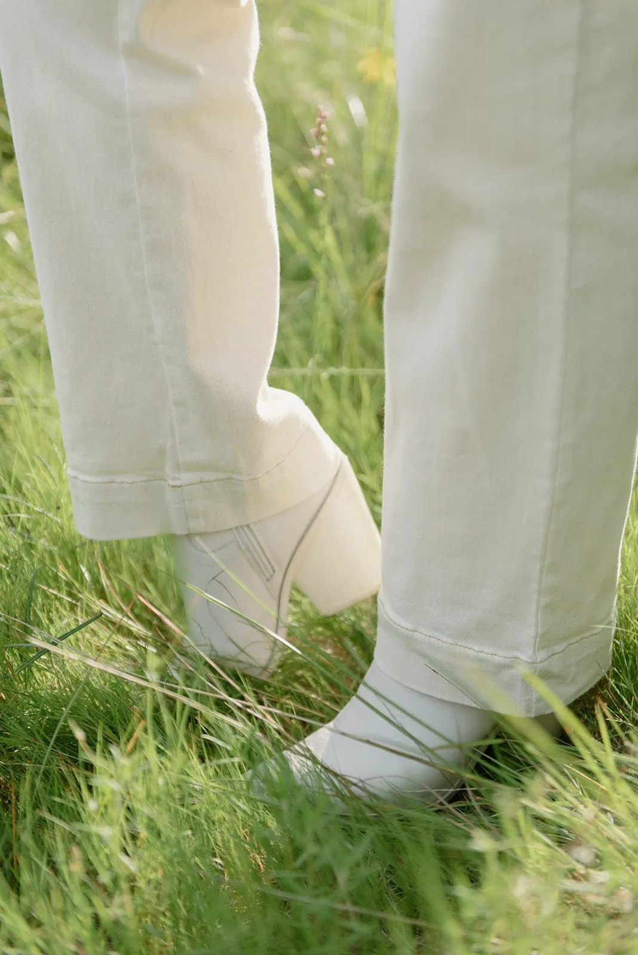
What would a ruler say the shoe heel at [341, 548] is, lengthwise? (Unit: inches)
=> 4.5 inches
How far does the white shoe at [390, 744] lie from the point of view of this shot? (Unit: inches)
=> 39.7 inches
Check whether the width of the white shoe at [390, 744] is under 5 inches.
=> Yes
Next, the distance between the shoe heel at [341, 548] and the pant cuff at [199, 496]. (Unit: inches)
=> 5.5 inches
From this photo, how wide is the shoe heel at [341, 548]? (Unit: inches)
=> 2.3 inches
